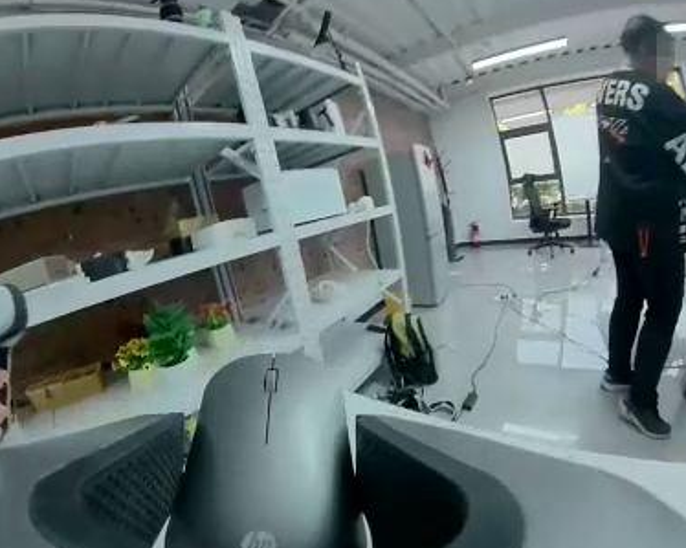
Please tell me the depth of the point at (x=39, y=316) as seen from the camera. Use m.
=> Somewhere near 0.401 metres.
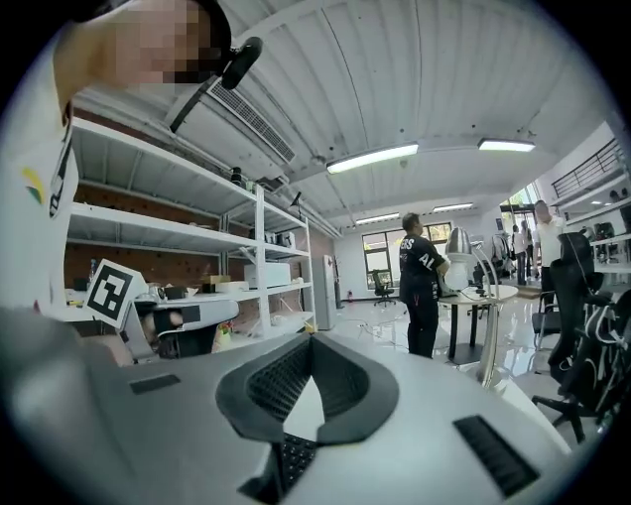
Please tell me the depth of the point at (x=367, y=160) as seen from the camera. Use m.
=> Somewhere near 1.740 metres.
